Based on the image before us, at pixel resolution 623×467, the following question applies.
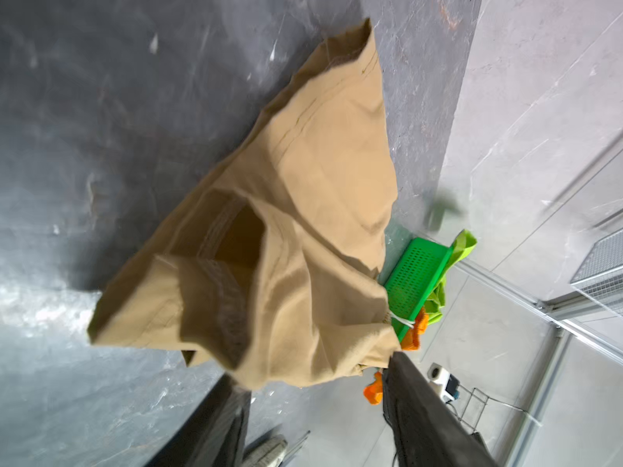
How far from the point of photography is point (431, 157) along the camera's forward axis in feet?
1.461

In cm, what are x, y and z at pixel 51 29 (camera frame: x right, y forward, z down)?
(-7.1, 7.1, -5.2)

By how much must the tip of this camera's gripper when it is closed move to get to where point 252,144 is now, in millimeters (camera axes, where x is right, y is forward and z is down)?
(-32, 37, -90)

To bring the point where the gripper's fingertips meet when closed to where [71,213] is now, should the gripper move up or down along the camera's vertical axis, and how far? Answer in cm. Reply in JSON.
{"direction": "up", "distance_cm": 5.4}

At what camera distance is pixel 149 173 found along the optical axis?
109 millimetres

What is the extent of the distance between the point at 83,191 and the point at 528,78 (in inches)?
19.51

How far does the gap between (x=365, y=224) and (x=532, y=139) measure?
37.6cm

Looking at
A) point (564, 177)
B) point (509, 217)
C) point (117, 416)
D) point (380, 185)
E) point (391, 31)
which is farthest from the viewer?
point (509, 217)

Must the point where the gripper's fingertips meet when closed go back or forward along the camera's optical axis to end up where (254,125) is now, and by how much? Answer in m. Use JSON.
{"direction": "forward", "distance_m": 0.039}

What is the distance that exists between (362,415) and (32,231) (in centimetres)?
97.7

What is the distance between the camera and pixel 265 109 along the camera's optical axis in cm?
13.5

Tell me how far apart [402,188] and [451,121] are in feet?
0.520

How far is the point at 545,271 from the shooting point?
2.196 feet

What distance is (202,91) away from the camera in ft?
0.357

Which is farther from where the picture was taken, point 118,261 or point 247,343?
point 118,261

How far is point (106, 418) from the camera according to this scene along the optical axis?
157mm

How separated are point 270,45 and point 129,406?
0.680 ft

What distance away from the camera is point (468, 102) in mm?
426

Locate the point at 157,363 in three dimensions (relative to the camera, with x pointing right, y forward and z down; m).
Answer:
(-0.095, 0.168, 0.075)

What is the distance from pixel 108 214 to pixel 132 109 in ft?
0.129

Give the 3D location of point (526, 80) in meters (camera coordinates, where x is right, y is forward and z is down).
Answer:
(0.303, 0.349, -0.202)

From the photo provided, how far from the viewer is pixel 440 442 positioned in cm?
6.2

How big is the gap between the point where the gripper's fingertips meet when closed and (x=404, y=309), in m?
0.575

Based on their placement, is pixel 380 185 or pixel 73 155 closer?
pixel 73 155

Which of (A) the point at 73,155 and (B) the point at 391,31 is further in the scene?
(B) the point at 391,31

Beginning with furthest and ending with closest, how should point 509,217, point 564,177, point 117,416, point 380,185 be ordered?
point 509,217 → point 564,177 → point 380,185 → point 117,416

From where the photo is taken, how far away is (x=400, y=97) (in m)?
0.247
